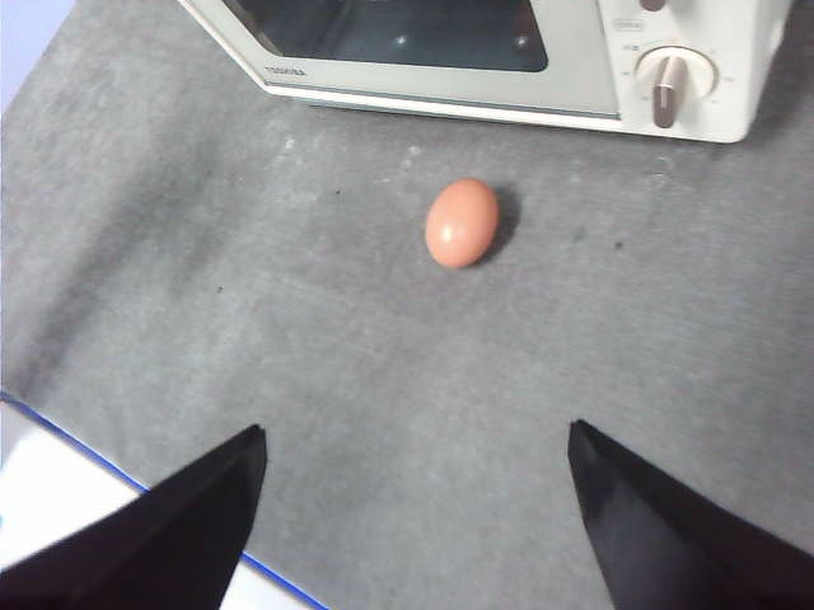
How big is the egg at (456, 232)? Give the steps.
True size ≈ 5.8 cm
Edge pixels: (441, 264), (482, 181)
Size in pixels = √((482 − 441)² + (264 − 181)²) = 93 px
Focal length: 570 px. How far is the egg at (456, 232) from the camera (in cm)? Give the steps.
Depth = focal length × true size / size in pixels = 570 × 5.8 / 93 = 35.5 cm
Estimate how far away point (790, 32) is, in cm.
34.0
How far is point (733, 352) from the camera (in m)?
0.290
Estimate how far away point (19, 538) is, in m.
0.444
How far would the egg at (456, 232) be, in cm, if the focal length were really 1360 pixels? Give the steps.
Depth = focal length × true size / size in pixels = 1360 × 5.8 / 93 = 84.8 cm
